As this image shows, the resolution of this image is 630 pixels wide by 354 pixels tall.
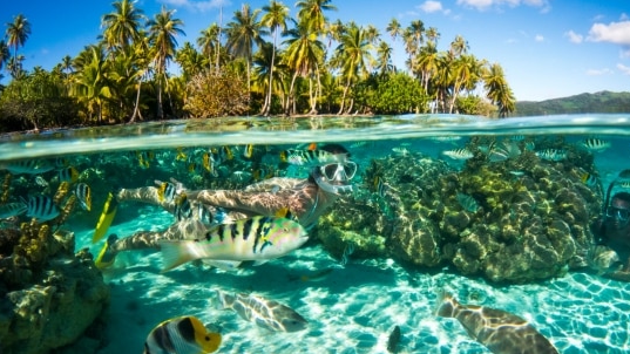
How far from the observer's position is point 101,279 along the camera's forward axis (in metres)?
6.32

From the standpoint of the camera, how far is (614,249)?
32.4 ft

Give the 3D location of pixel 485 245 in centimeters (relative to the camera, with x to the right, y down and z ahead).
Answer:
(395, 159, 836)

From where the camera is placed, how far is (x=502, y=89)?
191ft

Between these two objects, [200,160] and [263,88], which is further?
[263,88]

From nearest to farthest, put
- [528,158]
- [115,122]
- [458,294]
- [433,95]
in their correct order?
[458,294], [528,158], [115,122], [433,95]

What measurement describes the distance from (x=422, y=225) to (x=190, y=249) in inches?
274

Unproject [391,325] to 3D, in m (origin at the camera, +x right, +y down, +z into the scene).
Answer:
(1.47, 2.86, 6.94)

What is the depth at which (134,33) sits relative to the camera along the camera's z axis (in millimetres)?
50771

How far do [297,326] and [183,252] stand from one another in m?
3.19

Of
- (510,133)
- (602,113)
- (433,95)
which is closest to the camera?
(602,113)

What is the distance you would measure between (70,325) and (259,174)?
4.54 m

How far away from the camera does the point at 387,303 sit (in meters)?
7.60

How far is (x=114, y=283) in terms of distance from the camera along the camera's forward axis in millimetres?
8250

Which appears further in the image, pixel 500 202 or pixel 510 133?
pixel 510 133

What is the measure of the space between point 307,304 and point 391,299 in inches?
70.0

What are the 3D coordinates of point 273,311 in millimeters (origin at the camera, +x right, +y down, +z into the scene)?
(-644, 2124, 5746)

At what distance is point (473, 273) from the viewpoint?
28.4 ft

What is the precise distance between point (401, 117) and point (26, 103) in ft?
130

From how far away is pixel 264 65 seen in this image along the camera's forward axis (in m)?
45.6

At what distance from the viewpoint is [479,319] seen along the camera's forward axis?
5.54 meters

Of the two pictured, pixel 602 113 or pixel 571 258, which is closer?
pixel 571 258

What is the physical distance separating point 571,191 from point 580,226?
3.35ft
